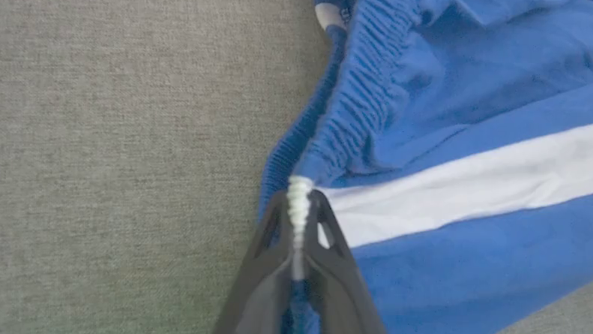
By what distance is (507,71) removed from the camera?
0.157m

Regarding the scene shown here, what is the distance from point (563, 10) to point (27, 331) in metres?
0.246

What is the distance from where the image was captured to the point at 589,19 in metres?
0.171

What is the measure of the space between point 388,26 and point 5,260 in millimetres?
149

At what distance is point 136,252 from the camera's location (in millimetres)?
121

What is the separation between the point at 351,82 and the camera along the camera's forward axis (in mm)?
120

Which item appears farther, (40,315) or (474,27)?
(474,27)

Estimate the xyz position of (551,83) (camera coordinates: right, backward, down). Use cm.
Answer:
(11.5, -16.6, -3.8)

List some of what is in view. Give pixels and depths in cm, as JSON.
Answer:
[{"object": "garment", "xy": [481, 107], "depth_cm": 15.6}]

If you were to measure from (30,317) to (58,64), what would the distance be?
3.54 inches

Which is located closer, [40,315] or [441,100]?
[40,315]

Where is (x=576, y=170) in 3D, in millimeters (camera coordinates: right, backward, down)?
(119, -156, 2)

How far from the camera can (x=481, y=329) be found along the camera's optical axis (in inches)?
5.59

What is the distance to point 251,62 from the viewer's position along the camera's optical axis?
0.519 ft

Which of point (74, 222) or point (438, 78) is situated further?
point (438, 78)

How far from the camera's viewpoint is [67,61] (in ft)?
0.445

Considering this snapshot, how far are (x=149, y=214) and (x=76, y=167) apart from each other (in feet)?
0.098

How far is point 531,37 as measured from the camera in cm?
16.1
